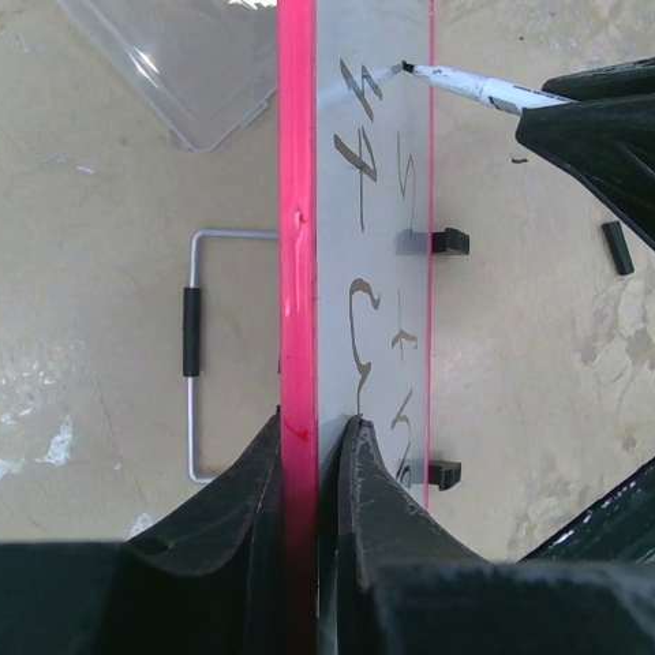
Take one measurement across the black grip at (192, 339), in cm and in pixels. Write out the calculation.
Actual size ~ 5.3 cm
Opposite edges: (192, 288), (192, 377)
Apparent size = 377 - 288 = 89 px
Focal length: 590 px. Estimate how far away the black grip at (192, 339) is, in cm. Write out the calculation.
Distance from the camera = focal length * actual size / apparent size = 590 * 5.3 / 89 = 35.1 cm
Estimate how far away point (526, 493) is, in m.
0.427
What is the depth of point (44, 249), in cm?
32.7
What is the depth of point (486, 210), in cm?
40.1
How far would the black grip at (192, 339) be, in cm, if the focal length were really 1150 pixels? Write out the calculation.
Distance from the camera = focal length * actual size / apparent size = 1150 * 5.3 / 89 = 68.5 cm
